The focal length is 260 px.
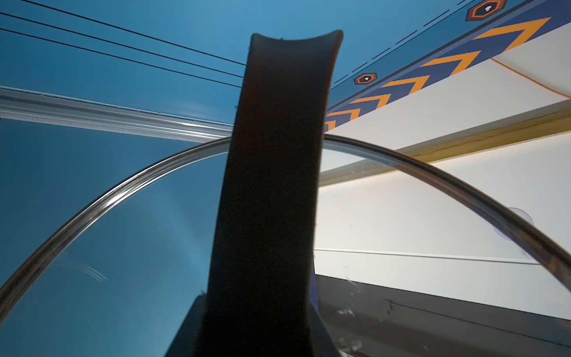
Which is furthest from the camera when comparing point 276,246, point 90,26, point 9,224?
point 9,224

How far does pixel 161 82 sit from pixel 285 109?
0.488 m

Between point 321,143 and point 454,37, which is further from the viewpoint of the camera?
point 454,37

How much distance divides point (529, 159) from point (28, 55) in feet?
6.201

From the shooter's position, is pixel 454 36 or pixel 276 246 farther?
pixel 454 36

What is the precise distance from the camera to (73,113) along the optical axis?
49.4 centimetres

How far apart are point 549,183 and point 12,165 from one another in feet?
6.513

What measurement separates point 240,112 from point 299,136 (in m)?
0.021

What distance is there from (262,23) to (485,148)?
1.568 m

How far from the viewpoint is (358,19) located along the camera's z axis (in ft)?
1.246

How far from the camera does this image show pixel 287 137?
3.21 inches

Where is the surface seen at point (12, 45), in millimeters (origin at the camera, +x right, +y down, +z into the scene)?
(-415, -189, 335)

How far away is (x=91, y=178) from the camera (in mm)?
521

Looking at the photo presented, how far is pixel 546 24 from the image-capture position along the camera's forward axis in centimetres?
43.9

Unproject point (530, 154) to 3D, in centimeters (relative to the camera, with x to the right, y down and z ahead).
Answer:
(115.8, -11.6, 140.1)

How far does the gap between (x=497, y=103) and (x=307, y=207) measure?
67.99 inches

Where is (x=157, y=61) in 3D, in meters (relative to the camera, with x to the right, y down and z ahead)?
(-0.223, -0.190, 0.414)

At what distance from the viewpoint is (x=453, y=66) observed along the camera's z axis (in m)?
0.533

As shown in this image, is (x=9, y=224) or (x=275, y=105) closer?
(x=275, y=105)

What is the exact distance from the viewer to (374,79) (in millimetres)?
552

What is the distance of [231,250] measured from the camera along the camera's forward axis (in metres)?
0.077

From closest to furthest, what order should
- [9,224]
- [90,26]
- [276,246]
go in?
[276,246] < [90,26] < [9,224]

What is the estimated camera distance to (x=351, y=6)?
35.4 centimetres
